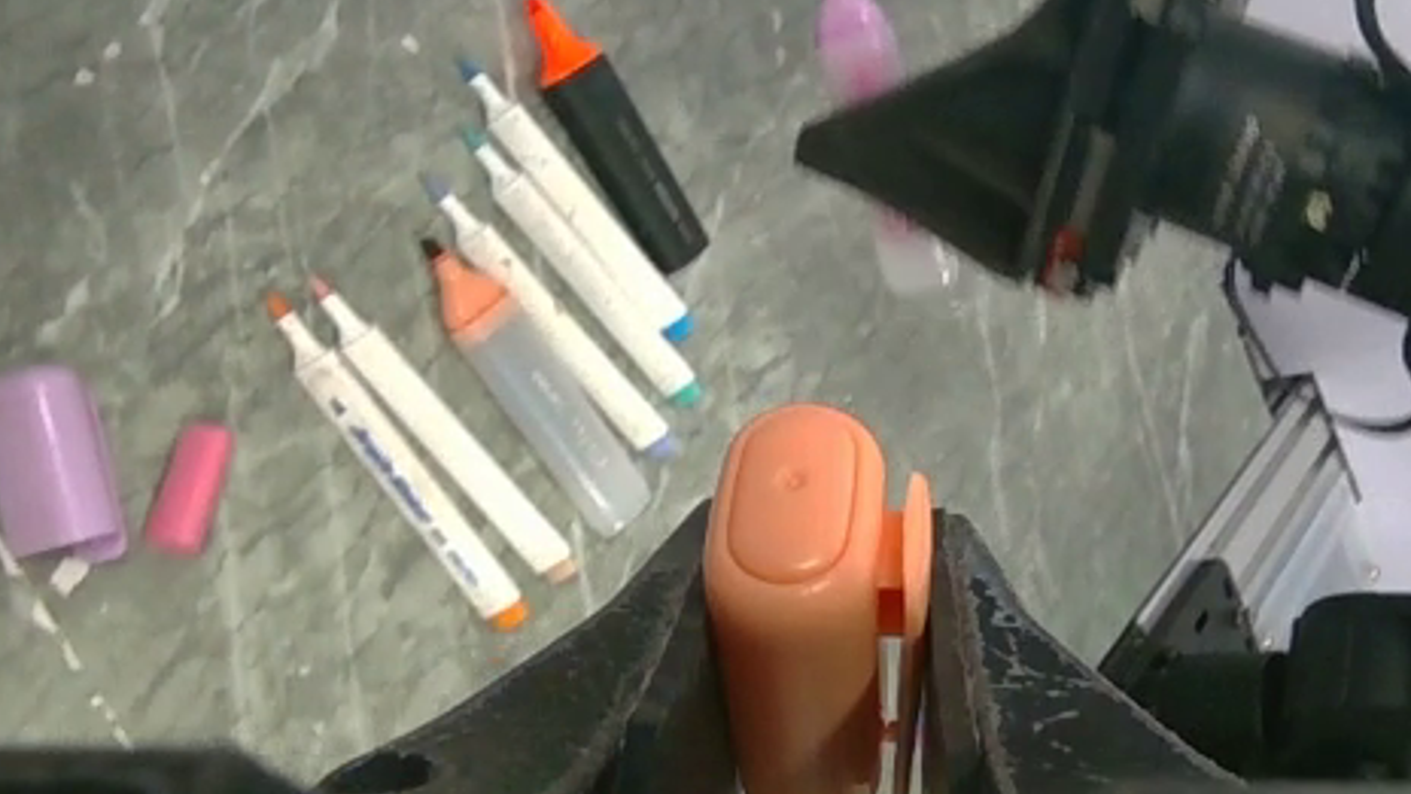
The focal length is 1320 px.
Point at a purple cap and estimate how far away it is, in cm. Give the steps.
Pixel: (34, 418)
Endpoints: (24, 368), (69, 551)
Apparent size = √((69 - 24)² + (551 - 368)²) = 188 px
Real size ≈ 4.1 cm
Distance = focal length · real size / apparent size = 1320 · 4.1 / 188 = 28.8 cm
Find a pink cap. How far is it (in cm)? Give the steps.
Pixel: (196, 470)
Endpoints: (168, 553), (212, 423)
Apparent size = √((212 - 168)² + (553 - 423)²) = 137 px
Real size ≈ 3.2 cm
Distance = focal length · real size / apparent size = 1320 · 3.2 / 137 = 30.8 cm
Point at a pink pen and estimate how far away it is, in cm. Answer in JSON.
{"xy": [859, 47], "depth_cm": 37.7}
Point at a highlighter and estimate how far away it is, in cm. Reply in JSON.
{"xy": [582, 89], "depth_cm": 41.9}
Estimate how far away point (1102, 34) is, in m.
0.309
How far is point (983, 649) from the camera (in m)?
0.097
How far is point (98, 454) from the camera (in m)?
0.291
